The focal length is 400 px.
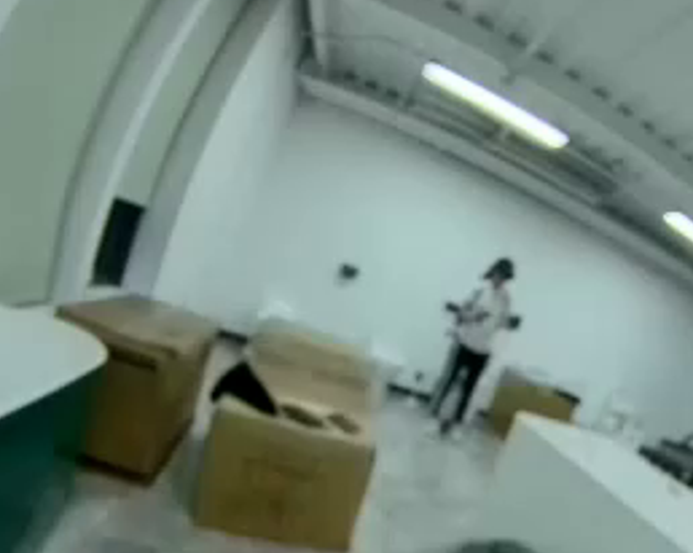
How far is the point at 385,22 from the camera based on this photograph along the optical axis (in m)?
3.02

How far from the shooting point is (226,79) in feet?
8.66

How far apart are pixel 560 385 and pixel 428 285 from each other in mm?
1935

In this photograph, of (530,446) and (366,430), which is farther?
(530,446)

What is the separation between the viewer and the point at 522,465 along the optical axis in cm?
173.0

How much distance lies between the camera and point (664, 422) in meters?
3.93

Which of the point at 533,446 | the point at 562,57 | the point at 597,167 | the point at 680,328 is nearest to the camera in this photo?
the point at 533,446

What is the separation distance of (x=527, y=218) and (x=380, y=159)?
1.69m

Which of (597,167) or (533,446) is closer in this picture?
(533,446)

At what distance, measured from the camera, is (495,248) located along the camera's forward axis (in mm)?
4131

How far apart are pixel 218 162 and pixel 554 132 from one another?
2407 mm

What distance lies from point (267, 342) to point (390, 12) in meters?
2.25

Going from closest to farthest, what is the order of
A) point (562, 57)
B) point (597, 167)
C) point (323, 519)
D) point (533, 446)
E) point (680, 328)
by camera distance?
point (323, 519) < point (533, 446) < point (562, 57) < point (597, 167) < point (680, 328)

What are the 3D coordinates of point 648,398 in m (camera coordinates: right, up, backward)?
(3.739, -1.484, -3.970)

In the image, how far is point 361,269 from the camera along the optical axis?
4.14 meters

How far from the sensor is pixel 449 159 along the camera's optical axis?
415.9 centimetres

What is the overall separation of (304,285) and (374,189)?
1.18 m

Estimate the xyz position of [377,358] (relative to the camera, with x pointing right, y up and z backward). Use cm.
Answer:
(25.4, -71.4, -354.6)

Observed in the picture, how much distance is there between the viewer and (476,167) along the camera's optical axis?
4.15 metres

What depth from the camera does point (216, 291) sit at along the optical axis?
394.8cm

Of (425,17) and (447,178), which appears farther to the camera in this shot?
(447,178)

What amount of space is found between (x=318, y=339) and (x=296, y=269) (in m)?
2.34

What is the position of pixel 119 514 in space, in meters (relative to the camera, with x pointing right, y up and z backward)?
(-0.792, -0.722, -1.200)
